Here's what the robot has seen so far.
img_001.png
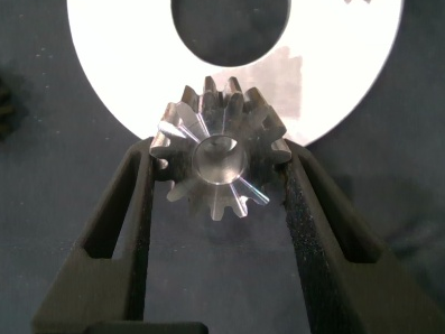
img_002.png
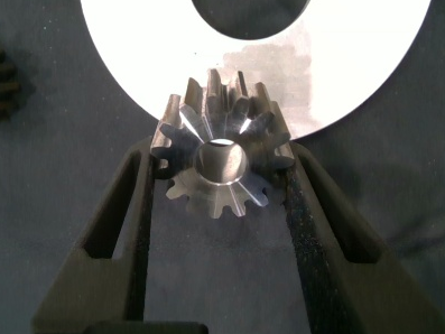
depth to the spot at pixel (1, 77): 14.8 cm
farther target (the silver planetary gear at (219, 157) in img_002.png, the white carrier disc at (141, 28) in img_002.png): the white carrier disc
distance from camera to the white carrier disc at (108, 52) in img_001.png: 15.5 cm
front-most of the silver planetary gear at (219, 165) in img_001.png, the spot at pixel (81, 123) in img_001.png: the silver planetary gear at (219, 165) in img_001.png
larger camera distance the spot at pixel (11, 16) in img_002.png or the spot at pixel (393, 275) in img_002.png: the spot at pixel (11, 16) in img_002.png
